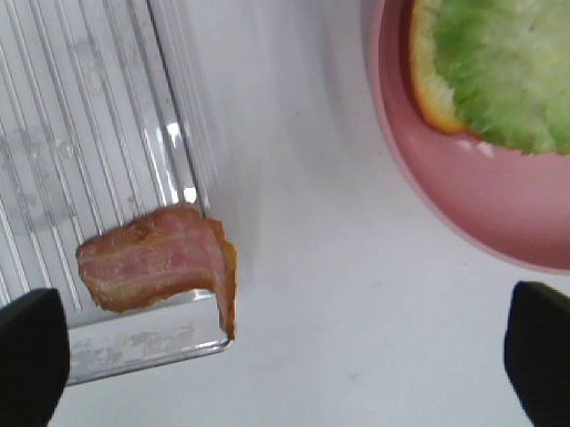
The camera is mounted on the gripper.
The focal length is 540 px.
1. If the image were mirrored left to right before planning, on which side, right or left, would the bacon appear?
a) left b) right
b) right
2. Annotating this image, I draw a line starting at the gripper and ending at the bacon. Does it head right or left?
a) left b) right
a) left
